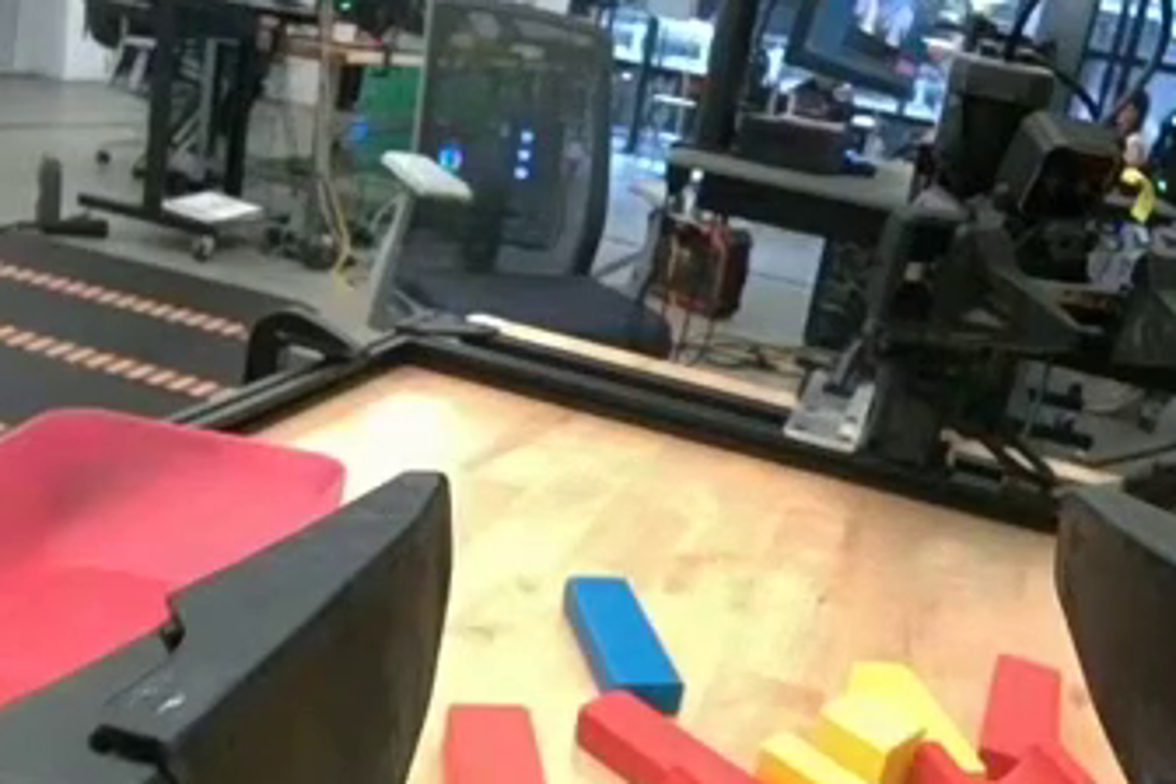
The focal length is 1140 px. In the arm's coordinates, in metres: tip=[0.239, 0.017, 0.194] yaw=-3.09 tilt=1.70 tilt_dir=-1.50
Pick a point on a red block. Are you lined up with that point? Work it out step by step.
Red block: pixel (495, 771)
Spot straight below the gripper: below the picture
Offset right in the picture ≈ -0.038 m
Offset up in the picture ≈ 0.240 m
Picture right, in the arm's axes = (cos(yaw), sin(yaw)) = (cos(-3.09), sin(-3.09)) = (-0.999, -0.052)
Picture up, in the arm's axes = (-sin(yaw), cos(yaw)) = (0.052, -0.999)
Move = offset right · picture right + offset up · picture up = -0.038 · (-0.999, -0.052) + 0.240 · (0.052, -0.999) = (0.050, -0.238) m
New position = tip + move = (0.239, 0.017) + (0.050, -0.238) = (0.289, -0.221) m
Length of the move = √(0.050² + (-0.238)²) = 0.243 m
Lined up (within 0.02 m)? 0.243 ≥ 0.02, so no
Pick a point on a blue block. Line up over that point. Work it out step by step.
Blue block: pixel (617, 642)
Spot straight below the gripper: below the picture
Offset right in the picture ≈ -0.002 m
Offset up in the picture ≈ 0.338 m
Picture right, in the arm's axes = (cos(yaw), sin(yaw)) = (cos(-3.09), sin(-3.09)) = (-0.999, -0.052)
Picture up, in the arm's axes = (-sin(yaw), cos(yaw)) = (0.052, -0.999)
Move = offset right · picture right + offset up · picture up = -0.002 · (-0.999, -0.052) + 0.338 · (0.052, -0.999) = (0.020, -0.338) m
New position = tip + move = (0.239, 0.017) + (0.020, -0.338) = (0.259, -0.321) m
Length of the move = √(0.020² + (-0.338)²) = 0.339 m
Lined up to begin with (within 0.02 m)? 0.339 ≥ 0.02, so no
